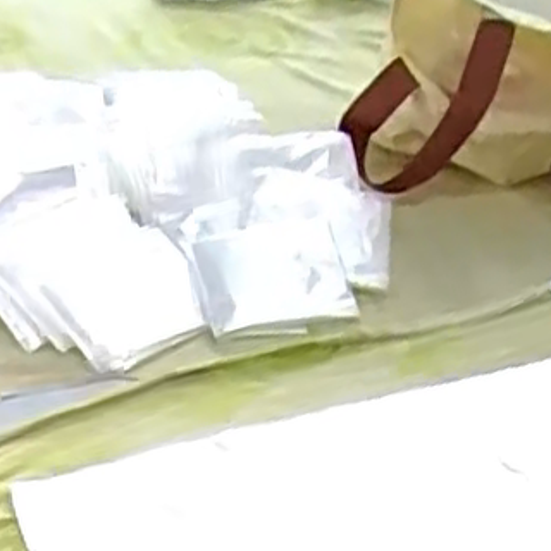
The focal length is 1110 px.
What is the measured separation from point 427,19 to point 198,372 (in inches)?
13.58

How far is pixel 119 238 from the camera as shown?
2.085 ft

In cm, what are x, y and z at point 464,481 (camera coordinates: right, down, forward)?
(8.8, 9.6, 51.0)

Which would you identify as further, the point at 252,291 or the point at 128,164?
the point at 128,164

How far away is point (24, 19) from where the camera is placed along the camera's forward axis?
3.667ft

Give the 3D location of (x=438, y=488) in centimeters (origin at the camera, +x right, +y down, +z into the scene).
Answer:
(7.5, 9.8, 50.4)

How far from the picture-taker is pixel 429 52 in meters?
0.80

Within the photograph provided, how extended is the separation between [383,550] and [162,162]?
0.31 meters

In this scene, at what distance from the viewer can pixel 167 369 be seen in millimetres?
576

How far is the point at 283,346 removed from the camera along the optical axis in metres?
0.60

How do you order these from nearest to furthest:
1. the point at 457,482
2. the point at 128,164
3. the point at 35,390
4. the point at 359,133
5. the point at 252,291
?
the point at 457,482 < the point at 35,390 < the point at 252,291 < the point at 128,164 < the point at 359,133

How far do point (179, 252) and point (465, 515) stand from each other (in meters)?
0.23

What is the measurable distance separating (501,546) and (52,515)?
0.653 ft

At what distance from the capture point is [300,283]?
2.071 ft

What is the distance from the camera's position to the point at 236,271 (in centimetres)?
62.7

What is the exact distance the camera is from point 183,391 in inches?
21.98

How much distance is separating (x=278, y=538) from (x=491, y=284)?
251mm

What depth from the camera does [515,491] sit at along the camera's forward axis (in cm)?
50.8

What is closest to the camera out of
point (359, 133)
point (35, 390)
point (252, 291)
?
point (35, 390)

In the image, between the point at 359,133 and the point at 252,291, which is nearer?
the point at 252,291

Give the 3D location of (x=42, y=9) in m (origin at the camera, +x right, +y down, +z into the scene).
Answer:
(-0.229, -0.260, 1.116)

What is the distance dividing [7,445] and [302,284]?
0.635ft
